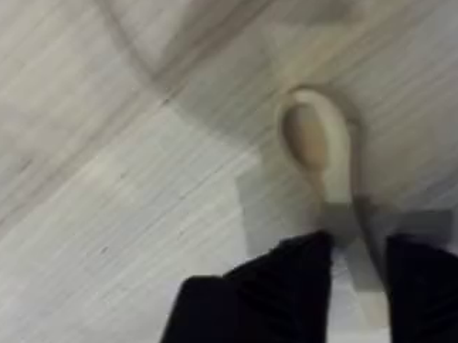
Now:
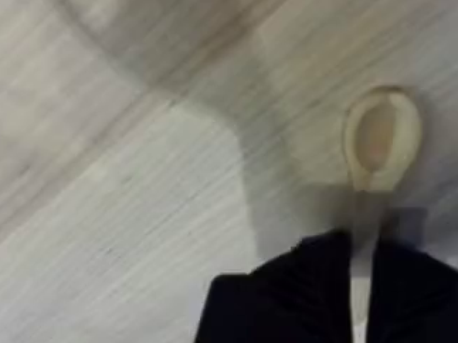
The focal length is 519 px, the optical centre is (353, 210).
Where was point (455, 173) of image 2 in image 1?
[443, 176]
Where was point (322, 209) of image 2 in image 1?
[311, 210]
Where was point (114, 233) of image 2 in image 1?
[109, 231]
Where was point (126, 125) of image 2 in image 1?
[122, 122]
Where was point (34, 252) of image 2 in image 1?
[33, 249]
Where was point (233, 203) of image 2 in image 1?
[224, 203]
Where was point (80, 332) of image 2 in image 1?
[75, 332]
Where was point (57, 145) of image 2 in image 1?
[56, 141]
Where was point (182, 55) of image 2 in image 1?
[174, 55]
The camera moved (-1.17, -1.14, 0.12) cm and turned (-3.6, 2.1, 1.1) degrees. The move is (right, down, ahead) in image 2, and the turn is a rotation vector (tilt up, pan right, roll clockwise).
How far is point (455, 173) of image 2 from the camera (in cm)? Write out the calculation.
In image 1: (443, 176)
Lens distortion: small
Corrected for the turn = (443, 176) rotated by (3.6, -2.1, -1.1) degrees = (423, 142)
Shift in x = 423 − 455 = -32 px
Pixels from centre = 423 − 353 = 70 px
Depth = (focal length × move right − pixels from centre × move ahead) ÷ shift = (519 × (-1.17) − 70 × 0.12) ÷ (-32) = (-607.23 − 8.4) ÷ (-32) = -615.63 ÷ (-32) = 19.2 cm
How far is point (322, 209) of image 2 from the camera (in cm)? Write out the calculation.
In image 1: (311, 210)
Lens distortion: small
Corrected for the turn = (311, 210) rotated by (3.6, -2.1, -1.1) degrees = (291, 178)
Shift in x = 291 − 322 = -31 px
Pixels from centre = 291 − 353 = -62 px
Depth = (focal length × move right − pixels from centre × move ahead) ÷ shift = (519 × (-1.17) − (-62) × 0.12) ÷ (-31) = (-607.23 − (-7.44)) ÷ (-31) = -599.79 ÷ (-31) = 19.3 cm
